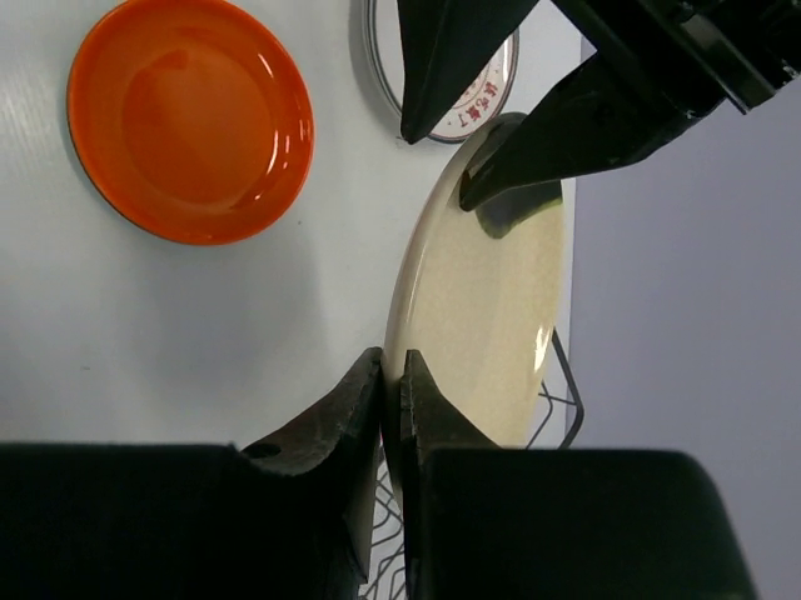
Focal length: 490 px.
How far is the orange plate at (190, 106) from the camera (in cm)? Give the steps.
Physical size ≈ 15.0 cm
Opposite edges: (69, 122), (312, 122)
Size in the image = 312 - 69 = 243 px
Depth = focal length * physical size / size in the image = 490 * 15.0 / 243 = 30.2 cm
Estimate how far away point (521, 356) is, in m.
0.23
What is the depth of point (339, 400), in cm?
9.9
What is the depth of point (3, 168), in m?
0.26
